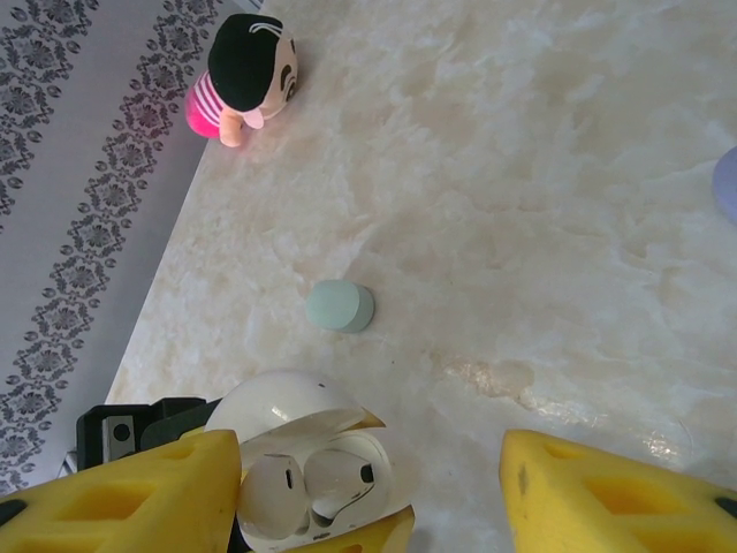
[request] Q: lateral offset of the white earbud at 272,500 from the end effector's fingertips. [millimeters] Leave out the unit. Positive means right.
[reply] -21
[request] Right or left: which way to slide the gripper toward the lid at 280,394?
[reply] left
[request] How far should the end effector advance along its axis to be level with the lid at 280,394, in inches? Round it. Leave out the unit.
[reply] 1
